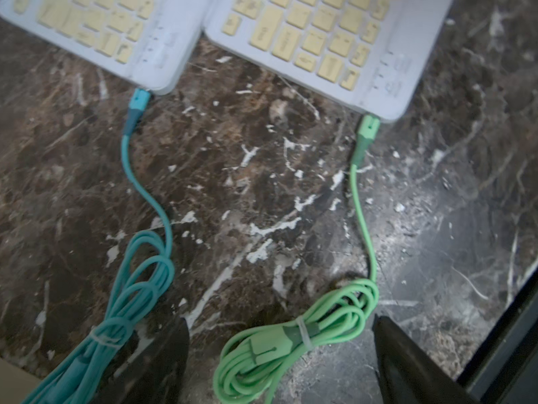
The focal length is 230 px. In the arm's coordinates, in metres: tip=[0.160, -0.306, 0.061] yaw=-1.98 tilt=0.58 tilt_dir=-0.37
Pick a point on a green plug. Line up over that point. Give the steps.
Green plug: at (369, 127)
Where the gripper would land: (282, 293)
Error right in the picture ≈ 0.057 m
Error up in the picture ≈ 0.100 m
Picture right, in the arm's axes = (cos(yaw), sin(yaw)) = (cos(-1.98), sin(-1.98)) = (-0.398, -0.917)
Picture up, in the arm's axes = (-sin(yaw), cos(yaw)) = (0.917, -0.398)
Move = error right × picture right + error up × picture up = 0.057 × (-0.398, -0.917) + 0.100 × (0.917, -0.398) = (0.069, -0.092) m
New position = tip + move = (0.160, -0.306) + (0.069, -0.092) = (0.229, -0.398) m
Length of the move = √(0.069² + (-0.092)²) = 0.115 m
Lined up before the move (within 0.02 m)? 0.115 ≥ 0.02, so no
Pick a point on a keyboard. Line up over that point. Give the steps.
Keyboard: at (351, 48)
Where the gripper would land: (282, 293)
Error right in the picture ≈ 0.048 m
Error up in the picture ≈ 0.151 m
Picture right, in the arm's axes = (cos(yaw), sin(yaw)) = (cos(-1.98), sin(-1.98)) = (-0.398, -0.917)
Picture up, in the arm's axes = (-sin(yaw), cos(yaw)) = (0.917, -0.398)
Move = error right × picture right + error up × picture up = 0.048 × (-0.398, -0.917) + 0.151 × (0.917, -0.398) = (0.119, -0.104) m
New position = tip + move = (0.160, -0.306) + (0.119, -0.104) = (0.279, -0.410) m
Length of the move = √(0.119² + (-0.104)²) = 0.158 m
Lined up before the move (within 0.02 m)? 0.158 ≥ 0.02, so no
